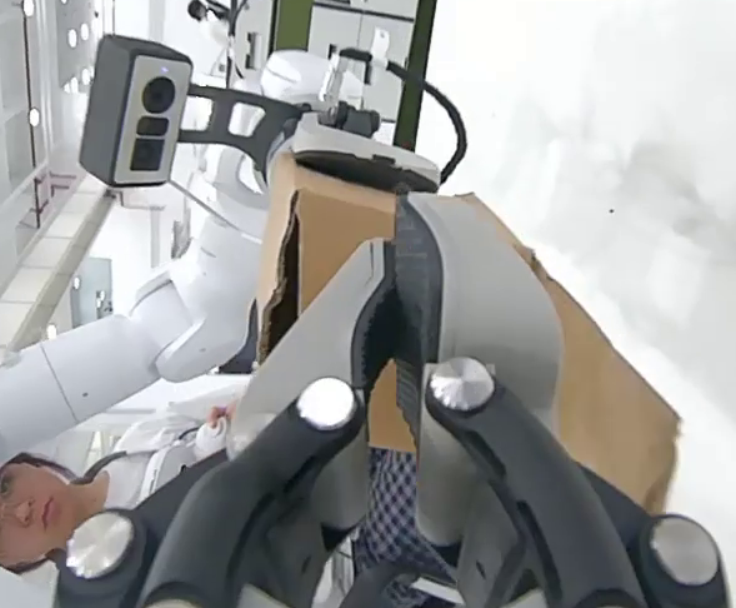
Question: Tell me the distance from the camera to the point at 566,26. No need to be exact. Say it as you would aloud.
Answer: Thirty-nine centimetres.

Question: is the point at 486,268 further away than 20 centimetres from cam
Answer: No.

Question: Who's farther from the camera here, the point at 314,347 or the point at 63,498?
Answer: The point at 63,498.

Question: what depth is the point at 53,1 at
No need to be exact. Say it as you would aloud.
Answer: Five hundred eighty-two centimetres.

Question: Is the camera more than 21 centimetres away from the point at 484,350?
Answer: No.

